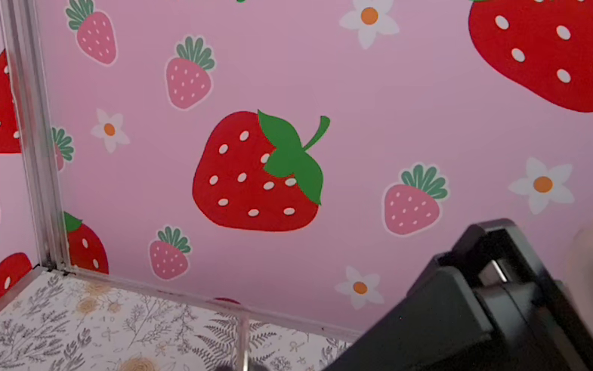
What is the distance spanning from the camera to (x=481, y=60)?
550 mm

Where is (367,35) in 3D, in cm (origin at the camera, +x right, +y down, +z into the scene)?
(7.7, -15.9, 56.4)

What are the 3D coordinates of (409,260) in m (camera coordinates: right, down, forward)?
(0.136, 0.082, 0.675)

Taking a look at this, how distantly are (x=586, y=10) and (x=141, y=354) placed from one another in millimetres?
600

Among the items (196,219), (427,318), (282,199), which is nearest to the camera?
(427,318)

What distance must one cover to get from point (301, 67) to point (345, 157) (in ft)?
0.39

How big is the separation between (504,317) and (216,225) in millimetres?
599

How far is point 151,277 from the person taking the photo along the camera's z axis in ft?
2.63

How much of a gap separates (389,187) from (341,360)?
0.50m

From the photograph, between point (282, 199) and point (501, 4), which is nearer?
point (501, 4)

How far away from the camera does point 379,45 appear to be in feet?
1.86

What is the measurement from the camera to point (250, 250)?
731mm

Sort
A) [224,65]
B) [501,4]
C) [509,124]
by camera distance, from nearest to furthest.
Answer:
[501,4] → [509,124] → [224,65]

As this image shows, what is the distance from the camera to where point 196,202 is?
2.359 ft

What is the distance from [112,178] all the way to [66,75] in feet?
0.52

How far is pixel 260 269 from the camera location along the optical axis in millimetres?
740

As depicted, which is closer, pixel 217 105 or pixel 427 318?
pixel 427 318

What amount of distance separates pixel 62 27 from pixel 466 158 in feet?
1.79

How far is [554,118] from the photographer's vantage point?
561mm

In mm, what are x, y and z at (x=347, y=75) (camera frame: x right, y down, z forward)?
(57, -122, 590)

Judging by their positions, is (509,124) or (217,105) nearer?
(509,124)

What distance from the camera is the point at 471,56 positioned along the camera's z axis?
1.806 feet

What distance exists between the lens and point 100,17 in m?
0.63
